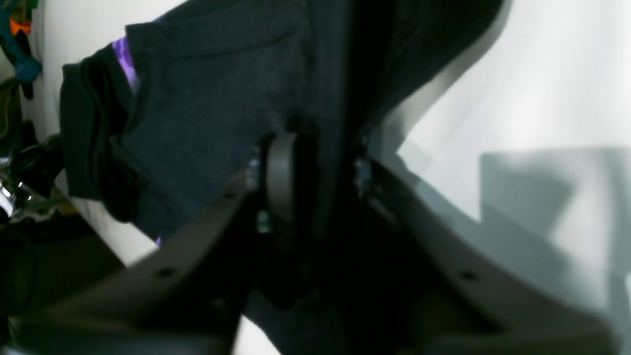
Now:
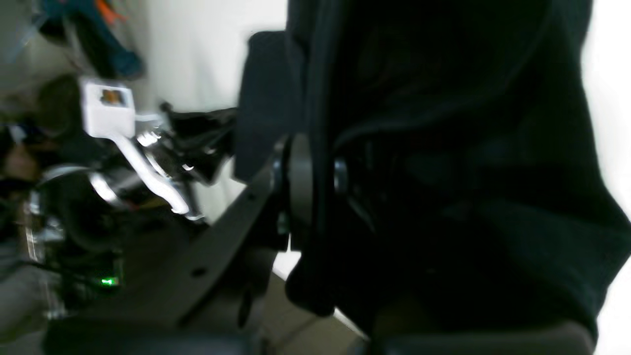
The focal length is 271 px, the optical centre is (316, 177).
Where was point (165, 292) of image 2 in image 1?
on the gripper
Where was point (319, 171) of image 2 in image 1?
on the gripper
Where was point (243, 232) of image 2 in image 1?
on the gripper
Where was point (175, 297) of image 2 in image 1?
on the gripper
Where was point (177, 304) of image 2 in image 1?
on the gripper
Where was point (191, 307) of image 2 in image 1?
on the gripper
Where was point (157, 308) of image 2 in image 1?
on the gripper
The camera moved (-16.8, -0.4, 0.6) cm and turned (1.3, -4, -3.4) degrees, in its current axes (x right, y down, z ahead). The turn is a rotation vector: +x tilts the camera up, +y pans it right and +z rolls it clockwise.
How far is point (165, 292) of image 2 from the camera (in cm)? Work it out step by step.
Match in image 1: it moves with the camera, so can't triangulate
Depth by eye ~ 5.2 cm
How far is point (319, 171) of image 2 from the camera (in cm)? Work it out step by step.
Match in image 1: it moves with the camera, so can't triangulate
Depth by eye ~ 9.7 cm
